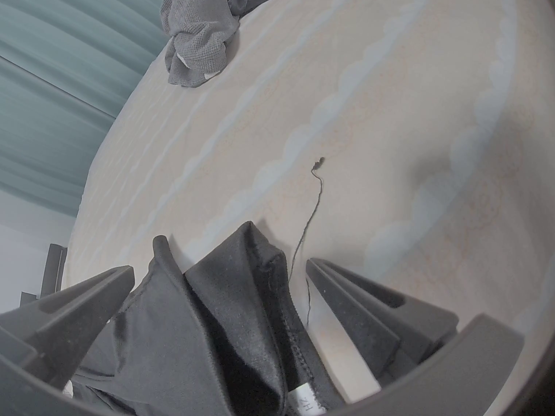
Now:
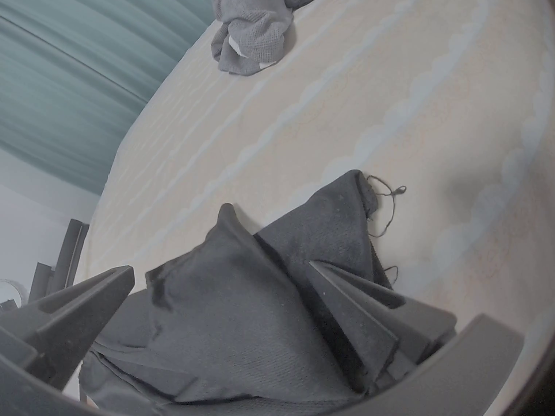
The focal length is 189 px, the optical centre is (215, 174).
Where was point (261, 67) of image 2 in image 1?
[206, 78]
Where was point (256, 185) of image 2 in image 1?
[197, 196]
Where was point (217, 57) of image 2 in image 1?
[169, 71]
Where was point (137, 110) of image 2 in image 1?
[107, 127]
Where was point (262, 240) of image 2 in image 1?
moved
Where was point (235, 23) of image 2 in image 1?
[180, 36]
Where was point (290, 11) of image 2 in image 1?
[237, 19]
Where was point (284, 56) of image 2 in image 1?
[228, 65]
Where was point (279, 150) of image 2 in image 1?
[216, 160]
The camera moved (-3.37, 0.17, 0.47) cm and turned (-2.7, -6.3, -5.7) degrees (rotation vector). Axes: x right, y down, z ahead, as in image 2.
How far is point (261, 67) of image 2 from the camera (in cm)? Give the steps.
Same point in image 1: (206, 78)
Lens distortion: too large to triangulate
Depth ≈ 23.1 cm
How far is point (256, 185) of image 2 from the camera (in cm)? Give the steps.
Same point in image 1: (197, 196)
Lens distortion: small
With the camera's turn undone = (197, 196) rotated by (2.7, 6.3, 5.7) degrees = (216, 186)
Parallax in x = 216 - 256 = -40 px
Pixels from centre = 216 - 215 = 1 px
Depth = (focal length × move right - pixels from centre × move ahead) / parallax = (189 × (-3.37) - 1 × 0.47) / (-40) = (-636.93 - 0.47) / (-40) = -637.4 / (-40) = 15.9 cm
